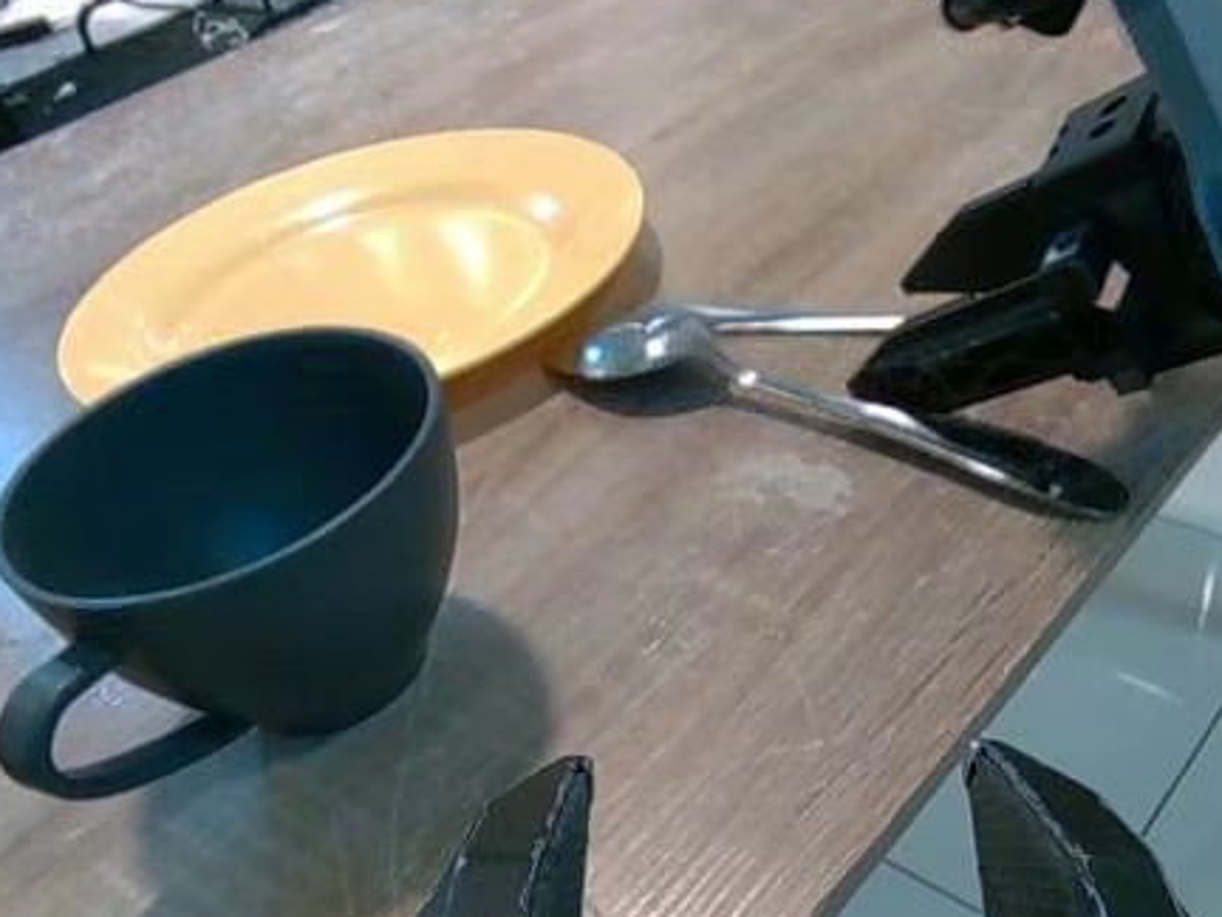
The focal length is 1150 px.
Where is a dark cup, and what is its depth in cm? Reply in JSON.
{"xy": [227, 541], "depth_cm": 27.5}
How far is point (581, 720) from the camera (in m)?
0.25
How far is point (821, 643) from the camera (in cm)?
25.6
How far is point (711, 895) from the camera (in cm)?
21.6
